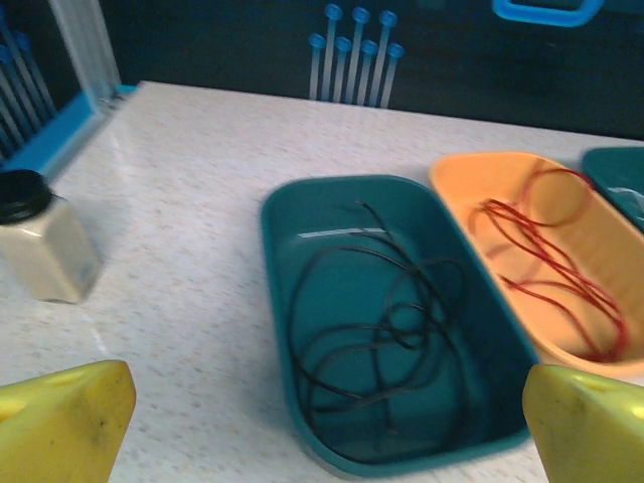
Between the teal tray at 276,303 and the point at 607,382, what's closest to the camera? point at 607,382
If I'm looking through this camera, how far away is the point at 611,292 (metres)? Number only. 0.36
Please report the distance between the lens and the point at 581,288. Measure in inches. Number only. 15
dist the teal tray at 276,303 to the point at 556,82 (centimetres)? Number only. 55
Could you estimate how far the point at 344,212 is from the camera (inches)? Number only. 15
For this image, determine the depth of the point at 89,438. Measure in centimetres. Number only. 8
